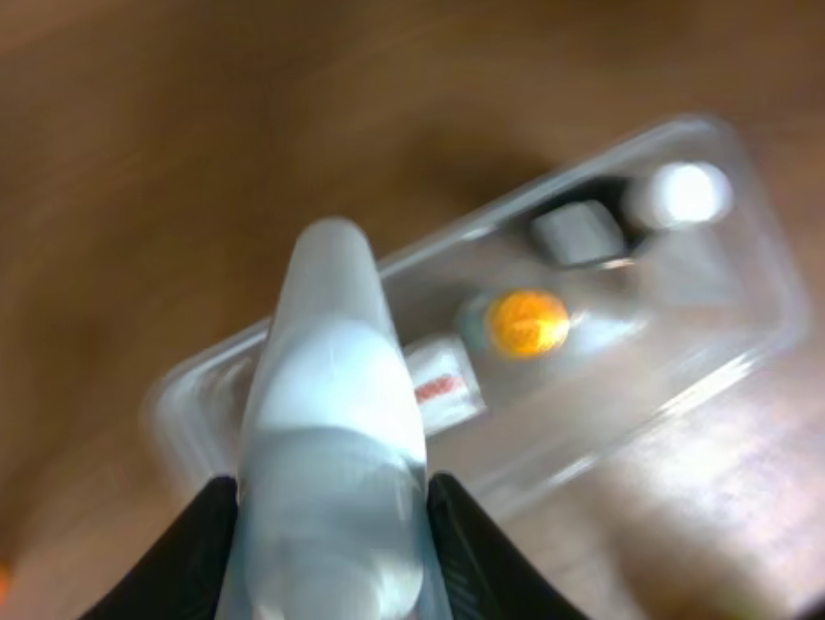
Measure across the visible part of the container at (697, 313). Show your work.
True span ≈ 18.4 cm
Opposite edges: (522, 188), (647, 425)
Span in pixels = √((647 - 522)² + (425 - 188)²) = 268 px
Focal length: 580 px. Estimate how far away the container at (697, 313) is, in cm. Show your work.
Distance = focal length × true span / span in pixels = 580 × 18.4 / 268 = 39.8 cm
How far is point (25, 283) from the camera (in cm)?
34.5
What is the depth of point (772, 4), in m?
0.42
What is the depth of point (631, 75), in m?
0.41
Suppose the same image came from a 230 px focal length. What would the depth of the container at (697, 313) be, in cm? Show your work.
Distance = focal length × true span / span in pixels = 230 × 18.4 / 268 = 15.8 cm
